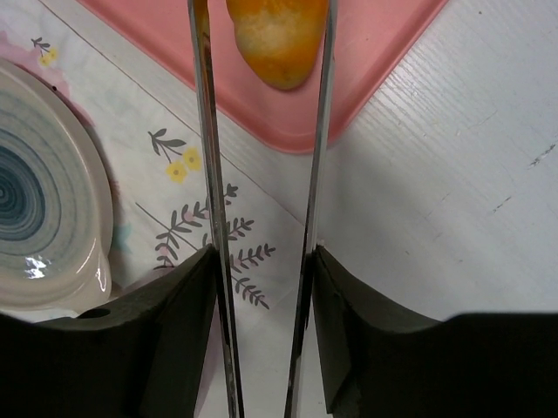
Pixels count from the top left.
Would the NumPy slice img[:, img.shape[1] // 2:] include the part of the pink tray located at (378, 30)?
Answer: yes
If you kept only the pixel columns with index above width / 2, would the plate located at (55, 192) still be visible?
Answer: no
